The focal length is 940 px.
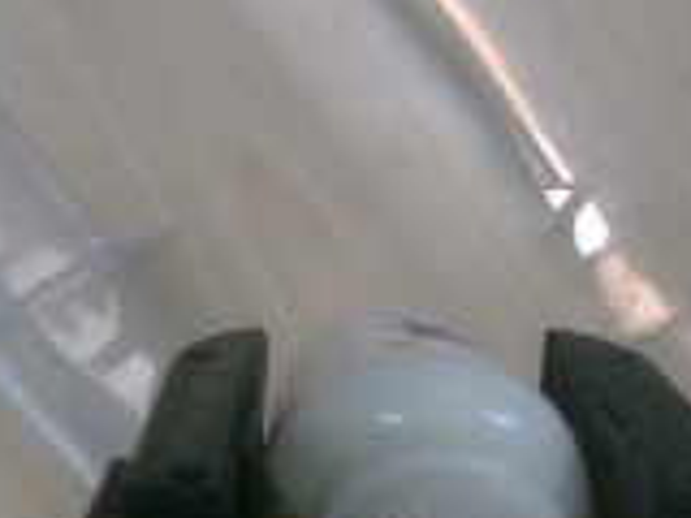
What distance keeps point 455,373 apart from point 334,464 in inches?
0.55

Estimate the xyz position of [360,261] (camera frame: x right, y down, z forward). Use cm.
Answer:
(0.3, 0.1, 22.7)

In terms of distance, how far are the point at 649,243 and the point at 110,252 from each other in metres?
0.130

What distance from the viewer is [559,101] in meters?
0.227

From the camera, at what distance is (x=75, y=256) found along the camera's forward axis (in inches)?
8.77

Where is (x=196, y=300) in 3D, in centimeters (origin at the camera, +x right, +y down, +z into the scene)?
(-3.6, 1.0, 22.5)

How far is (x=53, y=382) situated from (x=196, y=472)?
0.161 meters

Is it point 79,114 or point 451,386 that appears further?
point 79,114

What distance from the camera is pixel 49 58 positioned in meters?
0.218

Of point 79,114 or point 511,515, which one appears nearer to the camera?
point 511,515

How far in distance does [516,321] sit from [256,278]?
0.064 m

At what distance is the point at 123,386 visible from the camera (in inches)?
8.91

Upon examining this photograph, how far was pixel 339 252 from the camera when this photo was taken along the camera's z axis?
0.744 feet

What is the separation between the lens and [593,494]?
0.087 m

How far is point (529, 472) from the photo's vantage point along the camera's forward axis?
8.2 centimetres

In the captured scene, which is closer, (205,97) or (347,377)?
(347,377)

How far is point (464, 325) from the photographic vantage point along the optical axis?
0.756ft

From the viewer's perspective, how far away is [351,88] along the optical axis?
0.223 meters

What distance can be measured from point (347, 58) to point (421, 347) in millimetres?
142

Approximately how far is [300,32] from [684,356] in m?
0.122

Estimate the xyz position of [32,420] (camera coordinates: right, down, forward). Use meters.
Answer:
(-0.077, 0.040, 0.226)
